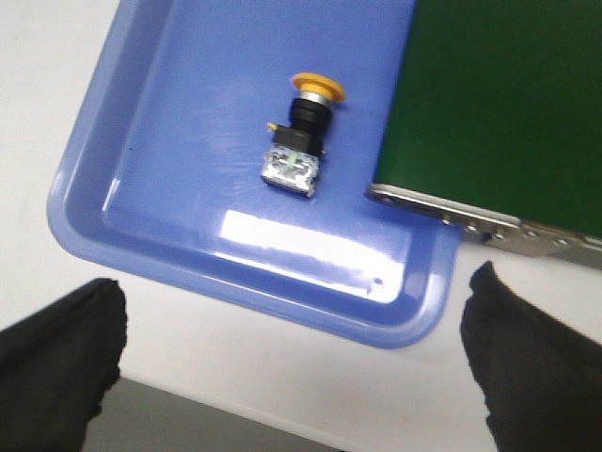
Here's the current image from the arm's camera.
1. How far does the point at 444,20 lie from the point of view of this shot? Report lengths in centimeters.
27.1 cm
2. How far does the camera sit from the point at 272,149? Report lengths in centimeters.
30.0 cm
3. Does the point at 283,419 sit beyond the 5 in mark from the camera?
Yes
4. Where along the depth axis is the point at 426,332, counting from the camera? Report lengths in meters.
0.275 m
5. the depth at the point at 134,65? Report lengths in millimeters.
332 mm
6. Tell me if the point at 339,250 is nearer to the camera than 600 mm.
Yes
